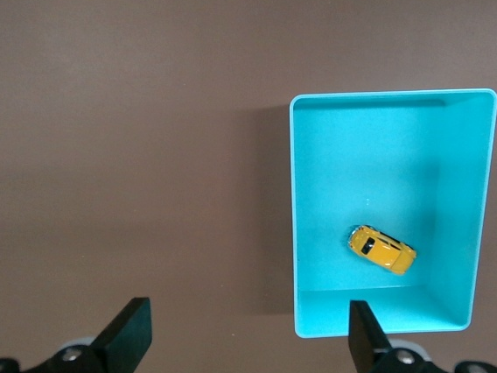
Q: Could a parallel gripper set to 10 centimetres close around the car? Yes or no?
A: yes
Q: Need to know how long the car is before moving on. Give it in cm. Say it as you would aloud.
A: ten centimetres
